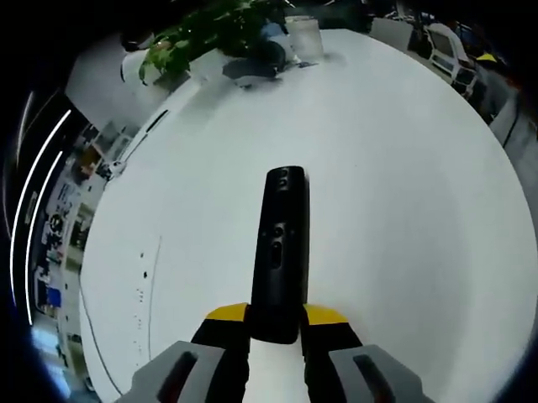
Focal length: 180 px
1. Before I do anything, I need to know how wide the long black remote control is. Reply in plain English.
About 0.042 m, judging by the image.
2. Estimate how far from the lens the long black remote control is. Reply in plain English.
0.118 m, roughly.
